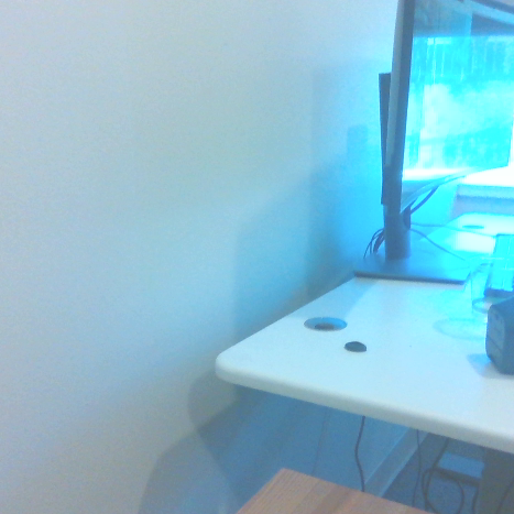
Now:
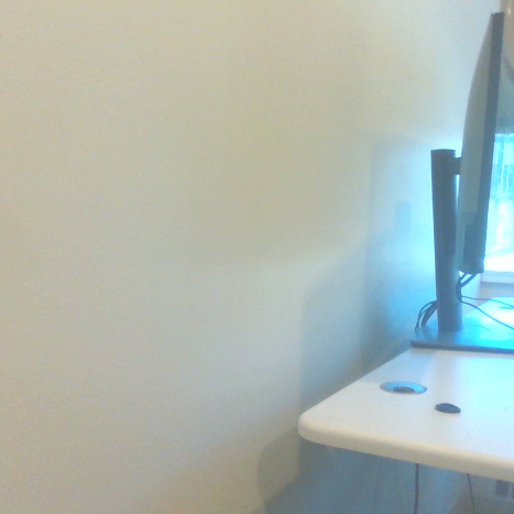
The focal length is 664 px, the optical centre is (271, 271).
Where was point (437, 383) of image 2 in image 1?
[359, 318]
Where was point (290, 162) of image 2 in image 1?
[211, 109]
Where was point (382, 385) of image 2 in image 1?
[307, 321]
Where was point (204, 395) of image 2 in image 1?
[121, 341]
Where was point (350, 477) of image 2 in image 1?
hidden
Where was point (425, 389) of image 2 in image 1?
[345, 325]
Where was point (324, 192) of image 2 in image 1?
[255, 133]
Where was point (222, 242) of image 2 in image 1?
[133, 198]
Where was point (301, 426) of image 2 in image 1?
[217, 366]
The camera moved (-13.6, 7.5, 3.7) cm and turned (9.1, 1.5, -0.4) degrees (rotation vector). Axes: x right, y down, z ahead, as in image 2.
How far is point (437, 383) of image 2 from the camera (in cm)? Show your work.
Same point in image 1: (359, 318)
Lens distortion: small
Without the rotation = (359, 318) rotated by (-9.1, -1.5, 0.4) degrees = (343, 426)
Parallax in x = 343 − 437 = -94 px
Pixels from centre = 343 − 271 = 72 px
Depth = (focal length × move right − pixels from centre × move ahead) ÷ parallax = (664 × (-13.6) − 72 × 3.7) ÷ (-94) = (-9030.4 − 266.4) ÷ (-94) = -9296.8 ÷ (-94) = 98.9 cm
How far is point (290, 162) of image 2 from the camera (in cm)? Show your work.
Same point in image 1: (211, 109)
Lens distortion: small
Without the rotation = (211, 109) rotated by (-9.1, -1.5, 0.4) degrees = (196, 217)
Parallax in x = 196 − 290 = -94 px
Pixels from centre = 196 − 271 = -75 px
Depth = (focal length × move right − pixels from centre × move ahead) ÷ parallax = (664 × (-13.6) − (-75) × 3.7) ÷ (-94) = (-9030.4 − (-277.5)) ÷ (-94) = -8752.9 ÷ (-94) = 93.1 cm
